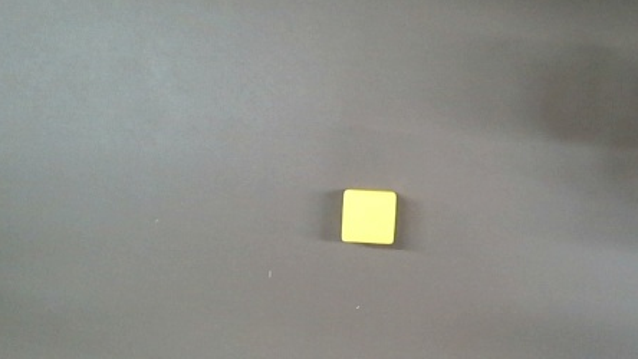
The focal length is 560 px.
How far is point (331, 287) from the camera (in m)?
0.58
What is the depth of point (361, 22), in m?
0.56
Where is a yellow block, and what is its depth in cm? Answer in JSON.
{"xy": [370, 210], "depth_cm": 52.8}
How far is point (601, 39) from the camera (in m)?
0.56
